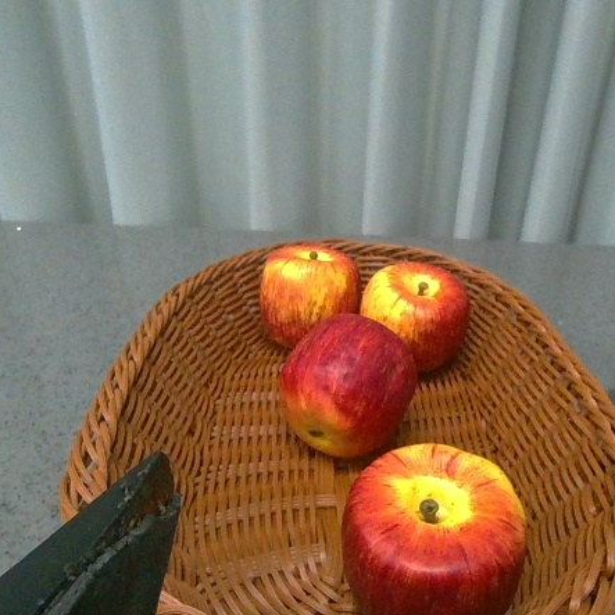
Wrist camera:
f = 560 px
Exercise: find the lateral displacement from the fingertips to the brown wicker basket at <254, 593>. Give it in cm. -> 4.6 centimetres to the left
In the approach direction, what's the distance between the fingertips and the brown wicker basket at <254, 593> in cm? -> 6.8 centimetres
